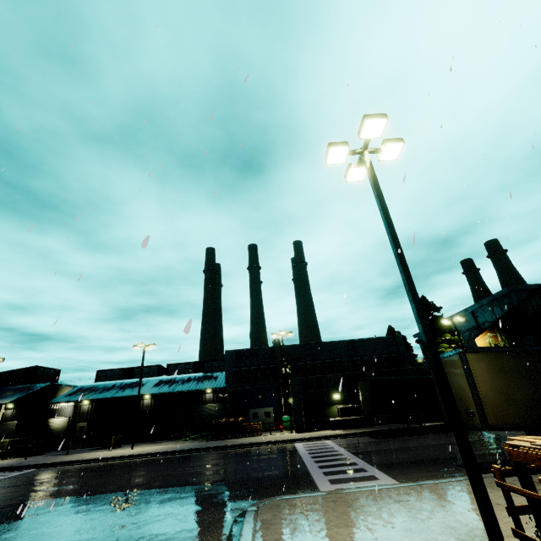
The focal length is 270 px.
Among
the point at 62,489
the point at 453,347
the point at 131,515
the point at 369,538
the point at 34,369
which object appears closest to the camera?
the point at 369,538

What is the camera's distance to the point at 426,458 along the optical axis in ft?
42.1

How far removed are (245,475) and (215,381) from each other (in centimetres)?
2803

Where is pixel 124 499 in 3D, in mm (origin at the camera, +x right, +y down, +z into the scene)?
(-5875, 9213, 10898)

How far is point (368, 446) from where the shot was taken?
17.3 m

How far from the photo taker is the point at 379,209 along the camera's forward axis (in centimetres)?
786

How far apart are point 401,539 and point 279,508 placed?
349 cm

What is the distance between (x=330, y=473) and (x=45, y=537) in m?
10.0

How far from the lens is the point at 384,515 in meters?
6.53

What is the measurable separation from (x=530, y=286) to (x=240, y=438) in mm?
46761

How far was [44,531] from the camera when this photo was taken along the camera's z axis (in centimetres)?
832

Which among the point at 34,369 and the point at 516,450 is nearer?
the point at 516,450

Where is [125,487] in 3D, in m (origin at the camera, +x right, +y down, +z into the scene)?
(-6.86, 10.26, 12.80)

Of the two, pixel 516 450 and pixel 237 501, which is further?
pixel 237 501

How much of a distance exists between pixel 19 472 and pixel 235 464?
710 inches

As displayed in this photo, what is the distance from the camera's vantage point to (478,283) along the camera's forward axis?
56.9 meters

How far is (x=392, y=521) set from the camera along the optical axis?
20.3ft

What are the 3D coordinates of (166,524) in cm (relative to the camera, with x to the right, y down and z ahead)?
(-304, 746, 795)

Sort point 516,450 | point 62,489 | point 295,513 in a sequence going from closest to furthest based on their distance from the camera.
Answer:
point 516,450
point 295,513
point 62,489

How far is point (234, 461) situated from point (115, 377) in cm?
3890

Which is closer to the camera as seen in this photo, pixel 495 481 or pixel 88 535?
pixel 495 481

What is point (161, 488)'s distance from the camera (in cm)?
1205

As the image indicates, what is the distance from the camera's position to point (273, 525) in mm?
6543
